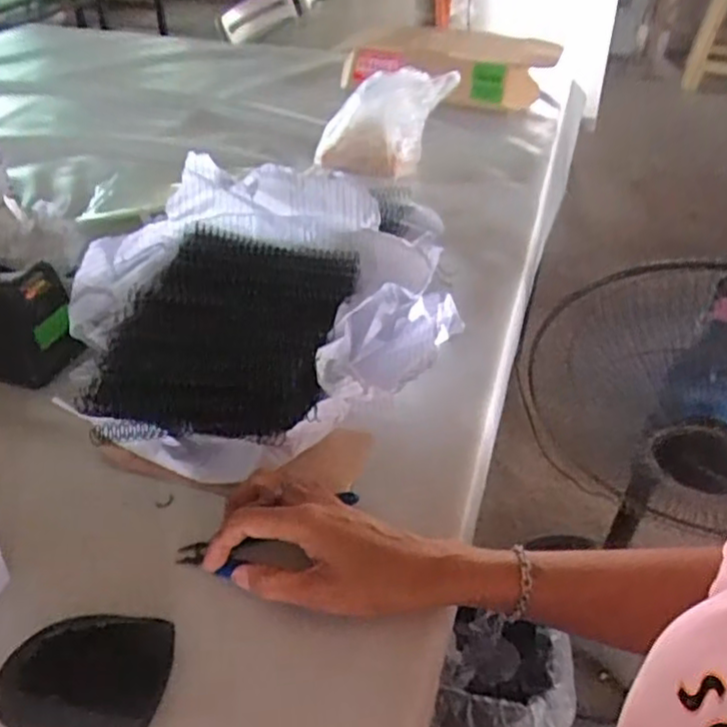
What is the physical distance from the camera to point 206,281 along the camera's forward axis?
22.54 inches

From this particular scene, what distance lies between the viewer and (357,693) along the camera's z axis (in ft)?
1.250

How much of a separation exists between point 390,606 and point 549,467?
3.730ft

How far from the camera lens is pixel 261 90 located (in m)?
1.127

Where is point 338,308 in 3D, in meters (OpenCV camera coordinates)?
(-0.020, -0.044, 0.547)

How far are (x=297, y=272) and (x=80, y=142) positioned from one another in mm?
568

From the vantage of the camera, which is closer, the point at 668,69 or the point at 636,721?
the point at 636,721

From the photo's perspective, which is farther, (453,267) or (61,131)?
(61,131)

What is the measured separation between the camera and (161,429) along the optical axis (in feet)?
1.618

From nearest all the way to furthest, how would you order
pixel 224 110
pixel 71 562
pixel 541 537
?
pixel 71 562 < pixel 224 110 < pixel 541 537

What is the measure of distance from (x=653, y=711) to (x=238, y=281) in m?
0.426

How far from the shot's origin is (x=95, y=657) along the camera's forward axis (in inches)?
14.80

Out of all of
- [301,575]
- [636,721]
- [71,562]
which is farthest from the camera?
[71,562]

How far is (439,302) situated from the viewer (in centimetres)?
65.5

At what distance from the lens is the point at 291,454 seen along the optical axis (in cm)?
49.4

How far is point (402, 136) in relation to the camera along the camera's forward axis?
840 millimetres

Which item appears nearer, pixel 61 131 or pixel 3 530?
pixel 3 530

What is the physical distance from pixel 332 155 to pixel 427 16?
1.633ft

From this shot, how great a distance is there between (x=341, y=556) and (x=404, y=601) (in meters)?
0.045

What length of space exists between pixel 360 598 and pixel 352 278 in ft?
0.934

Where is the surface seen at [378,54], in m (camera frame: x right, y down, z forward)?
(0.022, -0.466, 1.031)

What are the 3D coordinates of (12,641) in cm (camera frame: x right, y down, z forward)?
(-21.3, 16.8, 41.4)

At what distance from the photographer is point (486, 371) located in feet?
2.003
